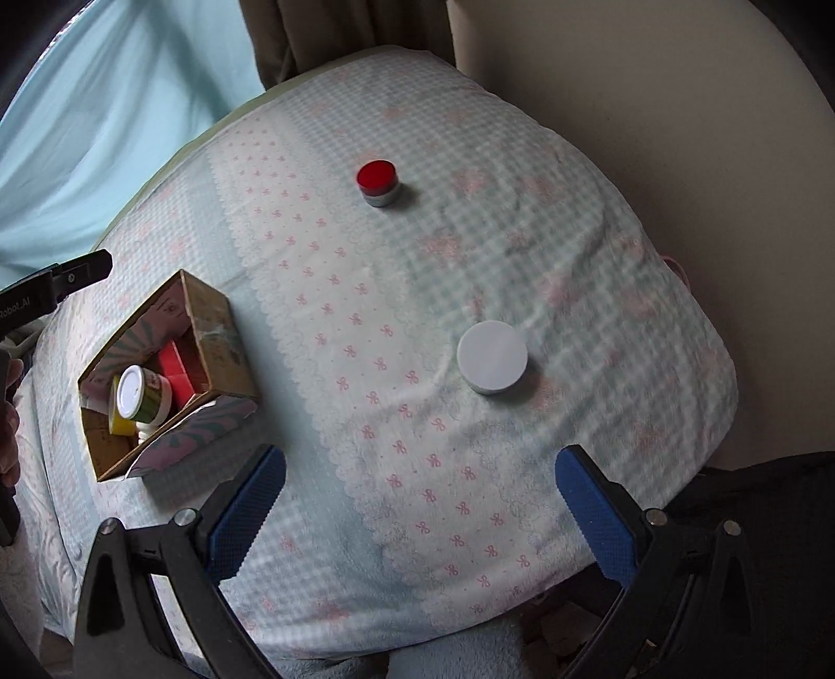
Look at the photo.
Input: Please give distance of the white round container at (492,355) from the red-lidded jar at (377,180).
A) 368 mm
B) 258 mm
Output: B
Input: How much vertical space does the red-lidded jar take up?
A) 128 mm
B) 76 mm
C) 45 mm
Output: C
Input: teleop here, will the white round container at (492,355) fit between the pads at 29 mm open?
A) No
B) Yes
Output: A
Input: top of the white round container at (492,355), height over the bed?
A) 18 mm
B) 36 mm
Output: B
